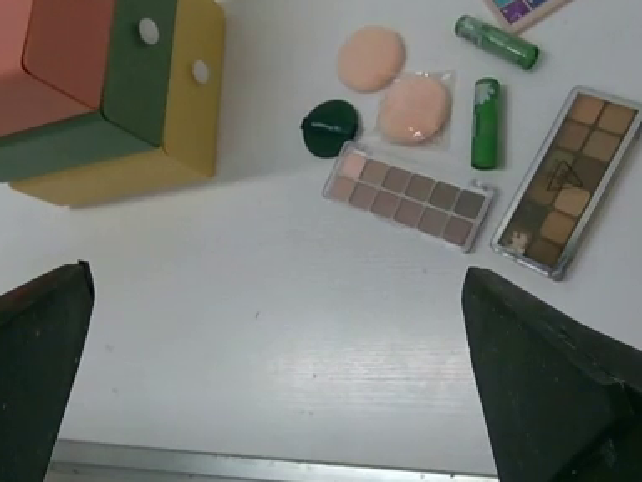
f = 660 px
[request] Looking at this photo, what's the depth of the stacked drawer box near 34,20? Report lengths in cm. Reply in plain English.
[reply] The scene depth at the stacked drawer box near 34,20 is 42.8 cm.
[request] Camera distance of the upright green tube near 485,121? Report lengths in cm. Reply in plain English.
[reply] Seen from the camera, the upright green tube near 485,121 lies at a depth of 48.5 cm.
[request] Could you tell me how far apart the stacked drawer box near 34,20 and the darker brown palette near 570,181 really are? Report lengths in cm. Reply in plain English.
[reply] Measured in 3D, the distance from the stacked drawer box near 34,20 to the darker brown palette near 570,181 is 38.0 cm.
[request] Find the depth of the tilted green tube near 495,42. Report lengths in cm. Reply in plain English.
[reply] In this image, the depth of the tilted green tube near 495,42 is roughly 48.9 cm.
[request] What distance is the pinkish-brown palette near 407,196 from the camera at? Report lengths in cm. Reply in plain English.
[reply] The pinkish-brown palette near 407,196 has a depth from the camera of 50.4 cm.
